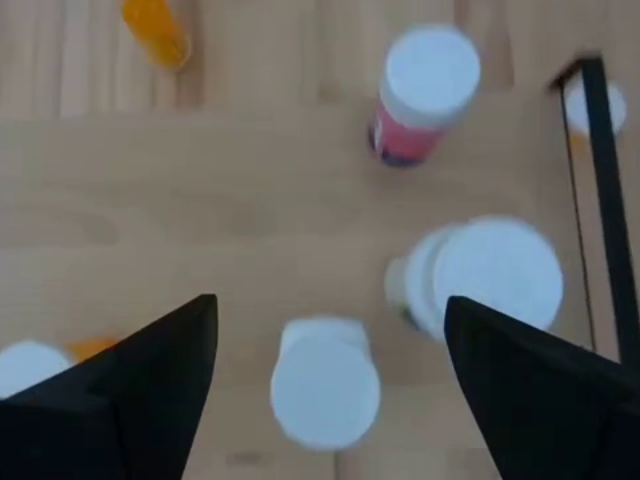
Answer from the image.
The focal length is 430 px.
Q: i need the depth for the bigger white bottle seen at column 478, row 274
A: 0.148m
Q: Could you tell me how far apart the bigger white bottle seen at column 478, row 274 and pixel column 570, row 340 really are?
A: 0.129m
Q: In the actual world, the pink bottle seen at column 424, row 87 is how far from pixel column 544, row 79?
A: 0.311m
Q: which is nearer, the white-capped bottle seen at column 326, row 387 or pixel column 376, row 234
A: The white-capped bottle seen at column 326, row 387
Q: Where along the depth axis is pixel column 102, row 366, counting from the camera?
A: 0.065m
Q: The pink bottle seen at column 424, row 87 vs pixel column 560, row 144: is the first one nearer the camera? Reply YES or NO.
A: YES
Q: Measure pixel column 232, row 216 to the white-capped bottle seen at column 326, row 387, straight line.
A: 0.127m
